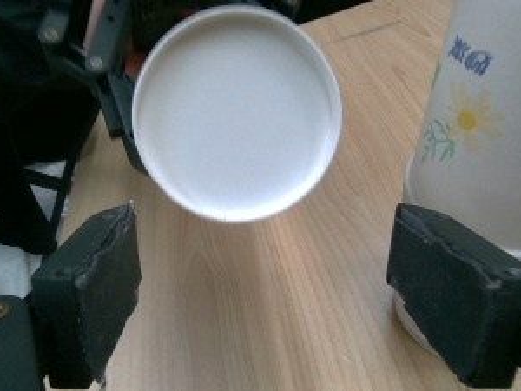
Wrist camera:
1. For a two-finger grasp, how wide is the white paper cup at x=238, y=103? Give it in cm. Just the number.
5.3
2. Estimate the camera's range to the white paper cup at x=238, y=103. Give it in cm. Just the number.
9.6
